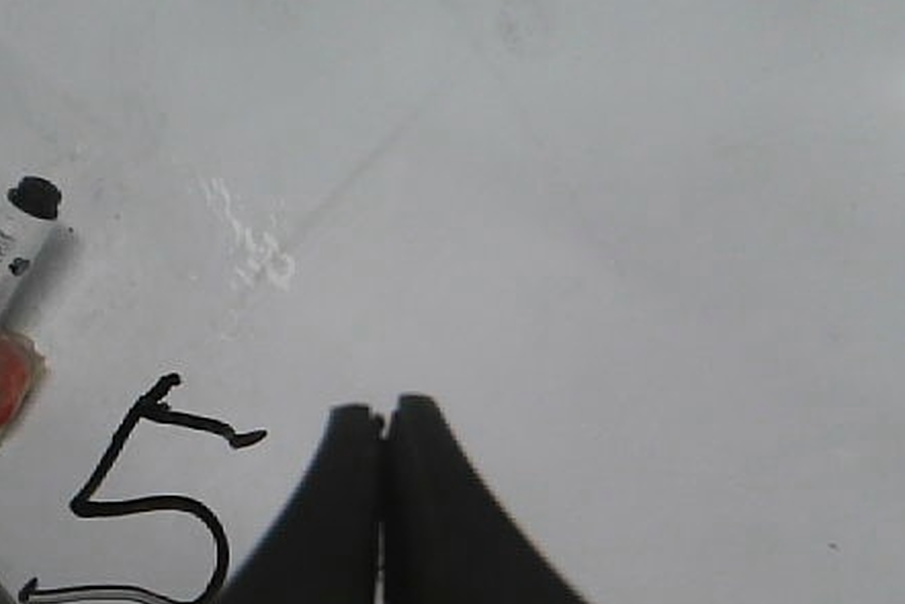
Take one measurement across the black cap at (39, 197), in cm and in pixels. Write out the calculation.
True size ≈ 1.5 cm
Edge pixels: (9, 190), (58, 203)
Size in pixels = sqrt((58 - 9)^2 + (203 - 190)^2) = 51 px
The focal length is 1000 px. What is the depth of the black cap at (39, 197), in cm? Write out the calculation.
Distance from the camera = focal length * true size / size in pixels = 1000 * 1.5 / 51 = 29.4 cm
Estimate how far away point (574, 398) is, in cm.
26.2
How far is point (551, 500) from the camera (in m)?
0.258
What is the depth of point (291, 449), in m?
0.287
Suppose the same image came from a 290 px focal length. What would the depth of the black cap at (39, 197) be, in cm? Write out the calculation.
Distance from the camera = focal length * true size / size in pixels = 290 * 1.5 / 51 = 8.5 cm
